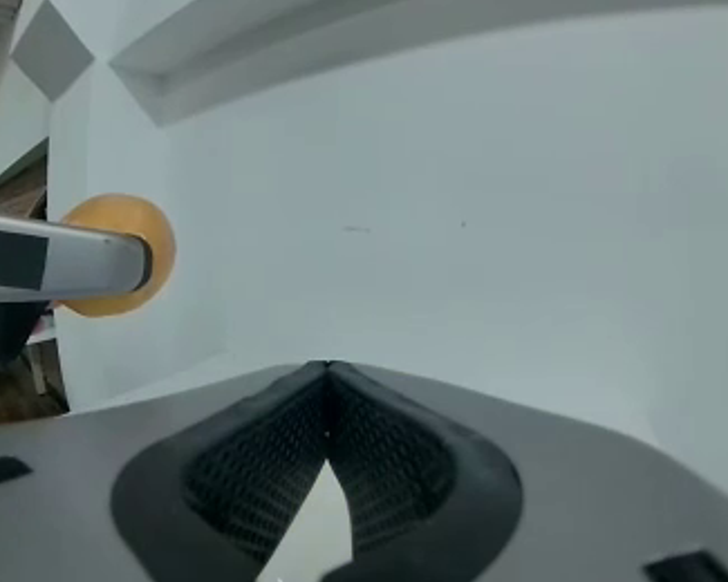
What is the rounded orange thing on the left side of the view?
It's a smooth, round orange object, partly hidden behind a grey and black bar, but I can't tell exactly what it is.

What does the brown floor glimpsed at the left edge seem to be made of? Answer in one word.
Wood

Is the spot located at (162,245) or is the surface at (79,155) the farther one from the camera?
the surface at (79,155)

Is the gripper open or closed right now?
The gripper is closed, with its fingertips touching.

